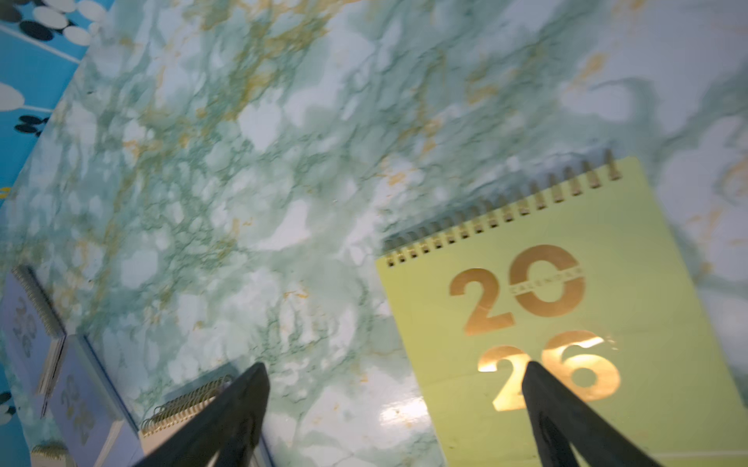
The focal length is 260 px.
Depth-wise, along the approach, the yellow-green calendar at pixel [557, 281] lies in front of the fingers by 0.050 m.
To grasp the yellow-green calendar at pixel [557, 281], the jaws have to slide right.
